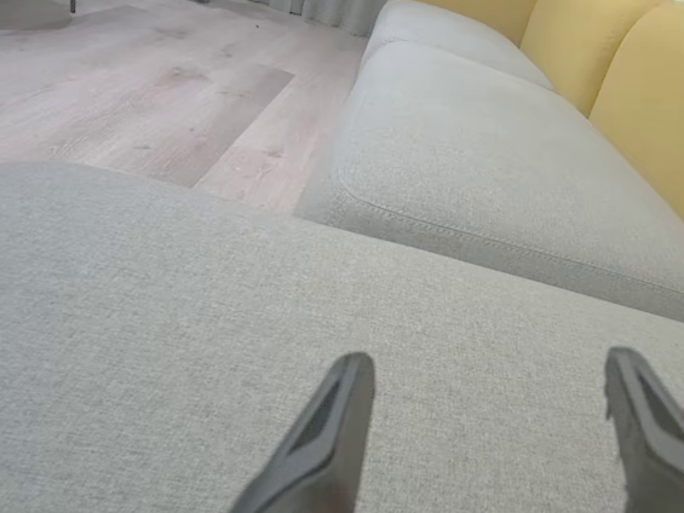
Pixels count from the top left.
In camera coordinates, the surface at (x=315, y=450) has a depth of 8 centimetres.
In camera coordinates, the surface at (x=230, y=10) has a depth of 318 centimetres.
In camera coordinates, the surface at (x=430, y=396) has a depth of 30 centimetres.
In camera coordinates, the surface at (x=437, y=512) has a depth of 23 centimetres.
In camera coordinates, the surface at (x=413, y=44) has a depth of 151 centimetres.
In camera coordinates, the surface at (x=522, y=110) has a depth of 109 centimetres.
